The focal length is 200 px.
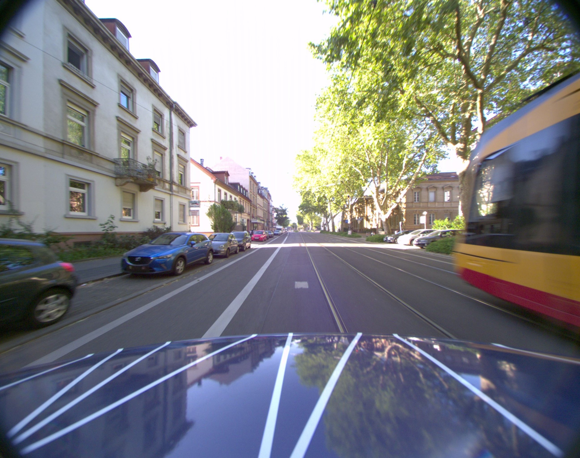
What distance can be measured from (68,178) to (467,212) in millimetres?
21707

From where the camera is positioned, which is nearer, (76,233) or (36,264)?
(36,264)

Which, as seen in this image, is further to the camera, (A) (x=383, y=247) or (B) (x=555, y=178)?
(A) (x=383, y=247)

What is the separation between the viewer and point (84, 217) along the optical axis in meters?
10.4

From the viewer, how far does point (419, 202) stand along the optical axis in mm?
38190

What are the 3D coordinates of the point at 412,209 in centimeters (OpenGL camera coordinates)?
(2293, 404, -3836)

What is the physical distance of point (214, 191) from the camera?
26686 mm

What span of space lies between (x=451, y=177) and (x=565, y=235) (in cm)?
4587

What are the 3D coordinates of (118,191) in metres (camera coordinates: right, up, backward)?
(-10.26, 2.39, -12.13)

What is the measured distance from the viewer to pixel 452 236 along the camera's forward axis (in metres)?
13.6

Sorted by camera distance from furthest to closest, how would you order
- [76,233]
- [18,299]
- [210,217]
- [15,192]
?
[210,217], [76,233], [15,192], [18,299]

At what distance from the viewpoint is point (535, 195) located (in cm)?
296

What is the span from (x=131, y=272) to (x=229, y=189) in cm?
2782

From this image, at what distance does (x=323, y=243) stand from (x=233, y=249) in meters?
11.1

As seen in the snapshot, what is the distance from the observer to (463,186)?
12941 mm

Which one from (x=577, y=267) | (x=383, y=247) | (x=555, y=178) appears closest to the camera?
(x=577, y=267)

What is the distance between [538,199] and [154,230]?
1826cm

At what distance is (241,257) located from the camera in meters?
13.3

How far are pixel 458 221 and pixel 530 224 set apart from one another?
78.8 ft

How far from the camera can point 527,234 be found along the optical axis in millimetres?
2957

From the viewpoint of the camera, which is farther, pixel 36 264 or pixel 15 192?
pixel 15 192

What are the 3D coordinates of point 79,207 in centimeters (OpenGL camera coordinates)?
(-1091, 125, -1051)

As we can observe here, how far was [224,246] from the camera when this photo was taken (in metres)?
12.0
